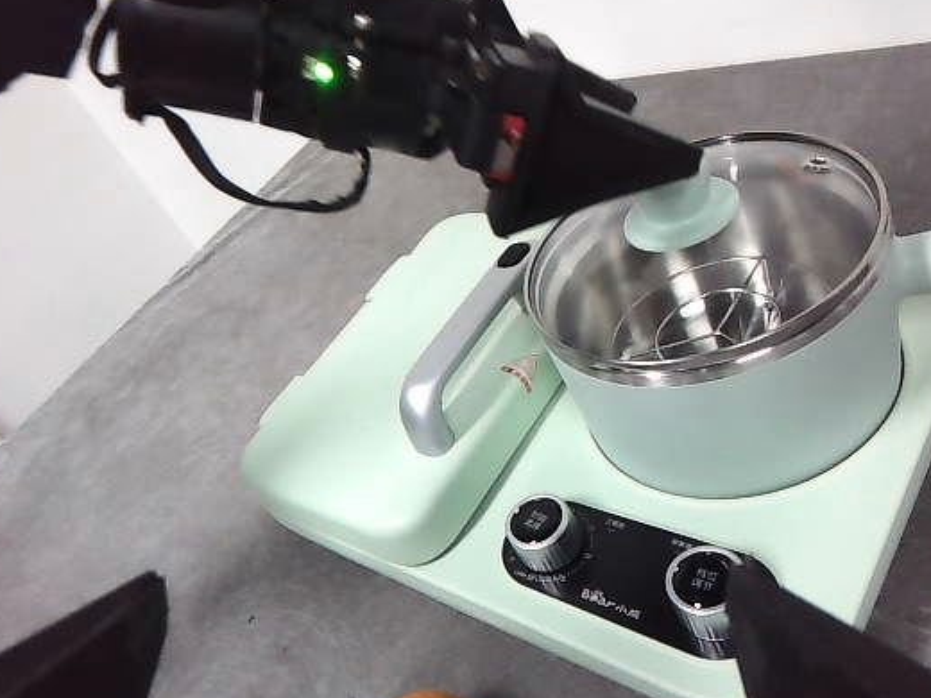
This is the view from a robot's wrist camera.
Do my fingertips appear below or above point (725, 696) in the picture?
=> Above.
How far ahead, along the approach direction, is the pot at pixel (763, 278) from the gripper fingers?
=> 0.253 meters.
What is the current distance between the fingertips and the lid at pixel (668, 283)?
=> 0.283 meters.
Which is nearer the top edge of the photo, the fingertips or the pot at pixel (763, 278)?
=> The pot at pixel (763, 278).
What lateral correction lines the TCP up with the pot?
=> 0.141 meters to the right.
